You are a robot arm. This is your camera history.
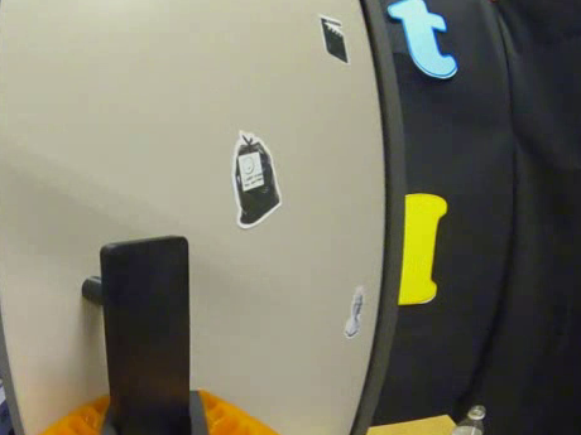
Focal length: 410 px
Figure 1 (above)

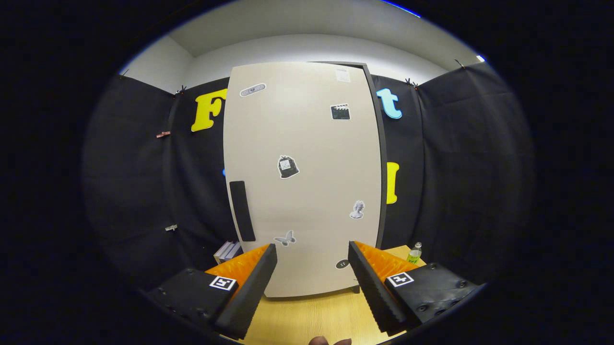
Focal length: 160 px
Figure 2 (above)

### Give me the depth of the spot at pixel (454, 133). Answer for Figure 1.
about 993 mm

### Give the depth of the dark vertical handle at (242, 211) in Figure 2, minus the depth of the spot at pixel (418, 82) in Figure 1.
-677 mm

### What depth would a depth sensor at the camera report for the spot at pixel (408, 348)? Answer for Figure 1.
about 1022 mm

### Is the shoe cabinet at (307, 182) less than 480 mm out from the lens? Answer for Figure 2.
yes

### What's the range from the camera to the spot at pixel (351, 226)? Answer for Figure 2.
about 337 mm

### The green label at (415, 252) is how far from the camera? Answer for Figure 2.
about 492 mm

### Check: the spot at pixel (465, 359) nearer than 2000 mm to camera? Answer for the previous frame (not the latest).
yes

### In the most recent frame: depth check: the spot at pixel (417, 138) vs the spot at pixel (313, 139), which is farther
the spot at pixel (417, 138)

